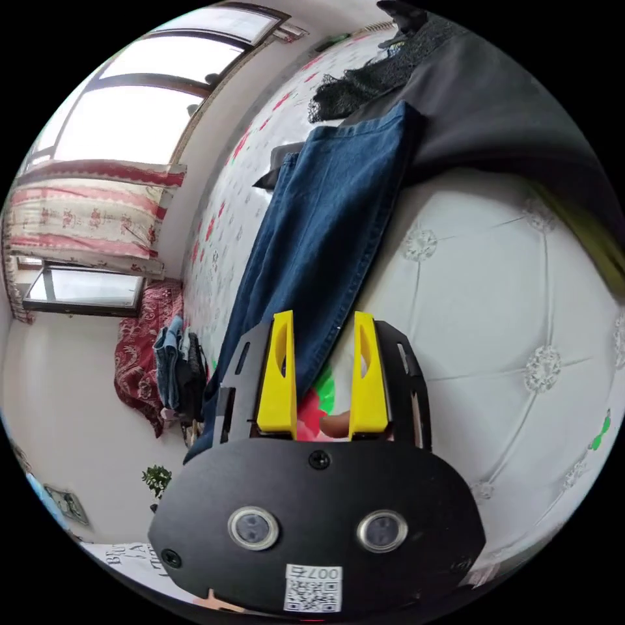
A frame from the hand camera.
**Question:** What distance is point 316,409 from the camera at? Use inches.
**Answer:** approx. 7.5 in

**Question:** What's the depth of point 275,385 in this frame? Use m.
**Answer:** approx. 0.074 m

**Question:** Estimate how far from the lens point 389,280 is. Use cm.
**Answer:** approx. 14.3 cm

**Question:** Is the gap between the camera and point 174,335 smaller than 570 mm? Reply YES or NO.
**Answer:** NO

